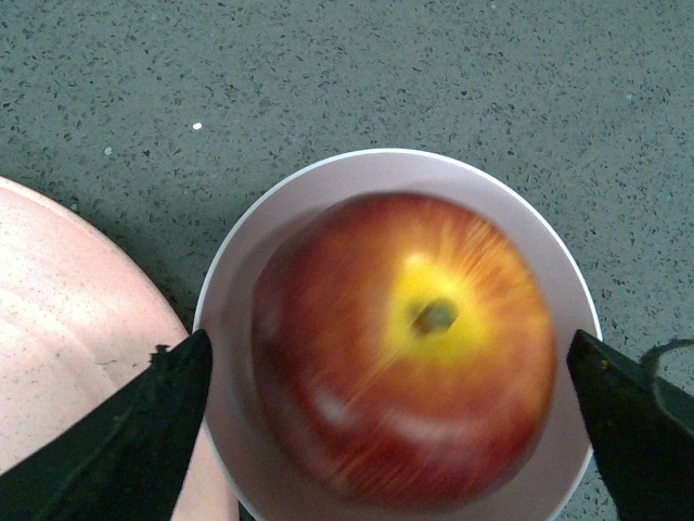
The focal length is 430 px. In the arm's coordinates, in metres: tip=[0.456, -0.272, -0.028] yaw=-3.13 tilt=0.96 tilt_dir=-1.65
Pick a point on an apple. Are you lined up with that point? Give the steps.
Apple: at (403, 350)
Spot straight below the gripper: (389, 345)
Error right in the image ~ -0.001 m
Error up in the image ~ -0.005 m
Image right, in the arm's axes = (cos(yaw), sin(yaw)) = (cos(-3.13), sin(-3.13)) = (-1.000, -0.012)
Image up, in the arm's axes = (-sin(yaw), cos(yaw)) = (0.012, -1.000)
Move = error right * image right + error up * image up = -0.001 * (-1.000, -0.012) + (-0.005) * (0.012, -1.000) = (0.001, 0.005) m
Goal = tip + move = (0.456, -0.272) + (0.001, 0.005) = (0.457, -0.267) m
Length of the move = sqrt(0.001**2 + 0.005**2) = 0.005 m
Lined up (within 0.02 m)? 0.005 < 0.02, so yes
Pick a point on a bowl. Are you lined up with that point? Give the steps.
Bowl: at (287, 502)
Spot straight below the gripper: (389, 345)
Error right in the image ~ -0.020 m
Error up in the image ~ -0.035 m
Image right, in the arm's axes = (cos(yaw), sin(yaw)) = (cos(-3.13), sin(-3.13)) = (-1.000, -0.012)
Image up, in the arm's axes = (-sin(yaw), cos(yaw)) = (0.012, -1.000)
Move = error right * image right + error up * image up = -0.020 * (-1.000, -0.012) + (-0.035) * (0.012, -1.000) = (0.020, 0.035) m
Goal = tip + move = (0.456, -0.272) + (0.020, 0.035) = (0.476, -0.237) m
Length of the move = sqrt(0.020**2 + 0.035**2) = 0.040 m
Lined up (within 0.02 m)? 0.040 >= 0.02, so no
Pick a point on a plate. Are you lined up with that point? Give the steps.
Plate: at (85, 317)
Spot straight below the gripper: (389, 345)
Error right in the image ~ -0.088 m
Error up in the image ~ 0.015 m
Image right, in the arm's axes = (cos(yaw), sin(yaw)) = (cos(-3.13), sin(-3.13)) = (-1.000, -0.012)
Image up, in the arm's axes = (-sin(yaw), cos(yaw)) = (0.012, -1.000)
Move = error right * image right + error up * image up = -0.088 * (-1.000, -0.012) + 0.015 * (0.012, -1.000) = (0.088, -0.014) m
Goal = tip + move = (0.456, -0.272) + (0.088, -0.014) = (0.544, -0.286) m
Length of the move = sqrt(0.088**2 + (-0.014)**2) = 0.089 m
Lined up (within 0.02 m)? 0.089 >= 0.02, so no
